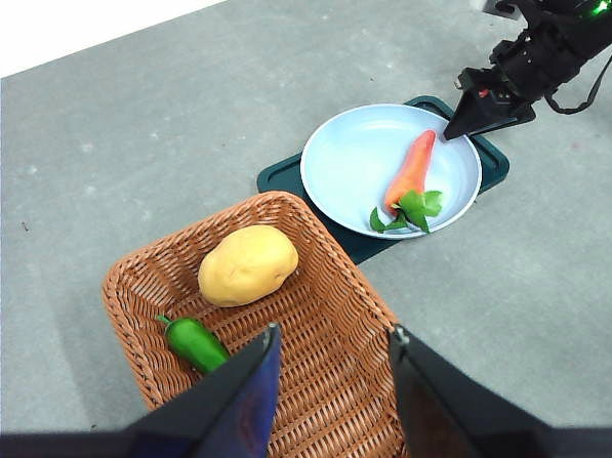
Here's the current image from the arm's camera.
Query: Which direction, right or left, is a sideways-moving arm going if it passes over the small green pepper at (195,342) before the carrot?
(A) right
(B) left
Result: A
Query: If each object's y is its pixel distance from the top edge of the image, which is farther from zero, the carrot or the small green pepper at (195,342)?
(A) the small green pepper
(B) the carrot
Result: A
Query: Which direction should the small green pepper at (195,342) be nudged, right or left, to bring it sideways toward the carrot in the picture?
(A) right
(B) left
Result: A
